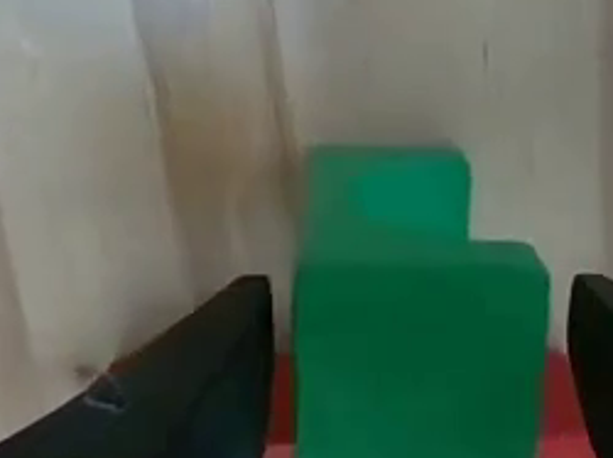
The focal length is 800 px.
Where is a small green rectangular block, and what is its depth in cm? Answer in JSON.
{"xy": [415, 346], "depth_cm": 9.2}
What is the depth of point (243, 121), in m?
0.14
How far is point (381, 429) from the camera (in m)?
0.10
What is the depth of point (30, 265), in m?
0.15
